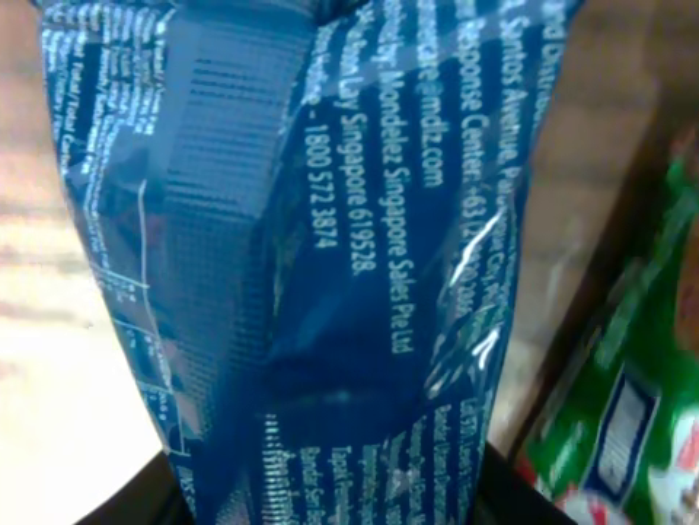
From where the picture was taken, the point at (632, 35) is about 7 cm away.
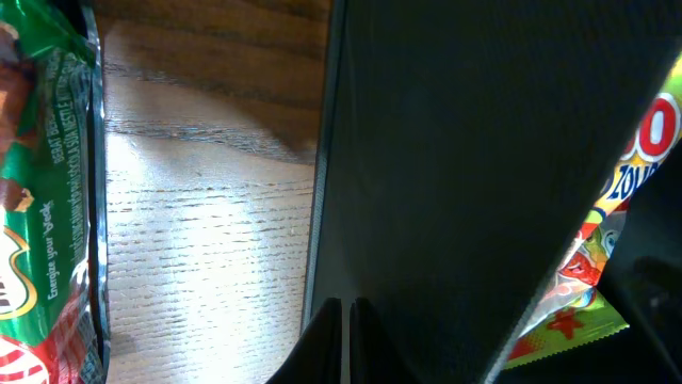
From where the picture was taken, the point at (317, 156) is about 12 cm away.
